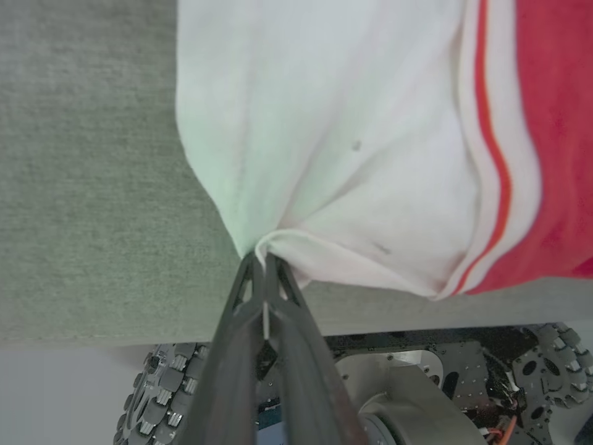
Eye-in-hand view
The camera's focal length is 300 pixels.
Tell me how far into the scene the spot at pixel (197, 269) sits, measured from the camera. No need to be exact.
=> Approximately 11 centimeters.
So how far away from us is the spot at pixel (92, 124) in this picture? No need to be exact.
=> Approximately 8 centimeters.
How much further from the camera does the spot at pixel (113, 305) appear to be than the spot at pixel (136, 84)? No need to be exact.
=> Approximately 3 centimeters.
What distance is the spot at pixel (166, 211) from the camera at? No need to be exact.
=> Approximately 10 centimeters.
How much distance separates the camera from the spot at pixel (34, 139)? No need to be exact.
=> Approximately 8 centimeters.
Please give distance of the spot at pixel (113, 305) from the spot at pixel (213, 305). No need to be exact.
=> Approximately 4 centimeters.
